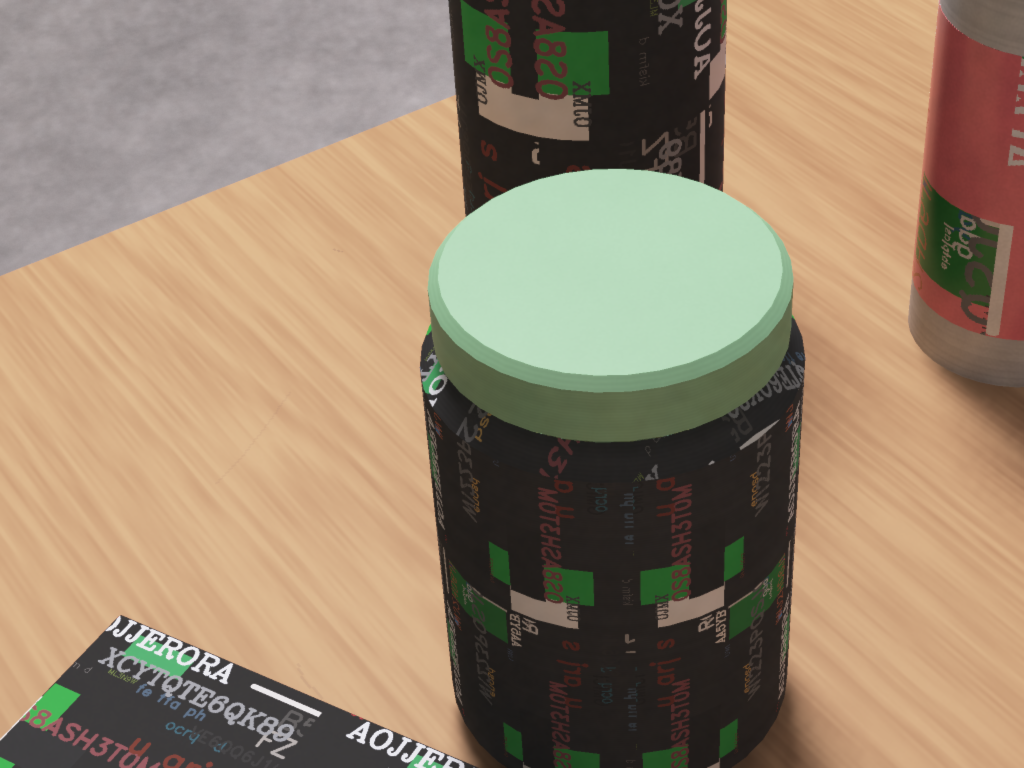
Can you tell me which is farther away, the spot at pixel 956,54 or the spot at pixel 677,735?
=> spot at pixel 956,54
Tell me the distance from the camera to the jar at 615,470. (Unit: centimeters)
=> 34.2
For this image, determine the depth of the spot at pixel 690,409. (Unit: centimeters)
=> 33.8
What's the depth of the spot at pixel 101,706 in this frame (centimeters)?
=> 41.8
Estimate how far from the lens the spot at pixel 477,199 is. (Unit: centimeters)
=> 51.6
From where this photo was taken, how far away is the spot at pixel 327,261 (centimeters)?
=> 55.1
